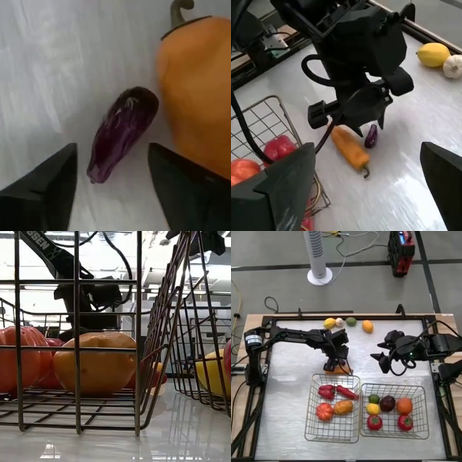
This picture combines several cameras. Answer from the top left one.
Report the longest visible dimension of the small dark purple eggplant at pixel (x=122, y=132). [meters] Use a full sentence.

Based on the photo, the length of the small dark purple eggplant at pixel (x=122, y=132) is estimated at 0.051 meters.

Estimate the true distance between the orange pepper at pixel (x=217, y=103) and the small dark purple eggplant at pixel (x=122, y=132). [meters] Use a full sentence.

The estimated distance from the small dark purple eggplant at pixel (x=122, y=132) to the orange pepper at pixel (x=217, y=103) is 0.041 meters.

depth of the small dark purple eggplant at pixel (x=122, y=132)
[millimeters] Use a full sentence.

The camera is separated from the small dark purple eggplant at pixel (x=122, y=132) by 96 millimeters.

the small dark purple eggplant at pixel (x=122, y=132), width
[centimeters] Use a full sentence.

Width-wise, the small dark purple eggplant at pixel (x=122, y=132) comes in at 1.9 centimeters.

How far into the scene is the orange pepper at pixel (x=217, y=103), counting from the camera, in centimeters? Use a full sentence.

The orange pepper at pixel (x=217, y=103) lies at roughly 8.4 centimeters from the camera.

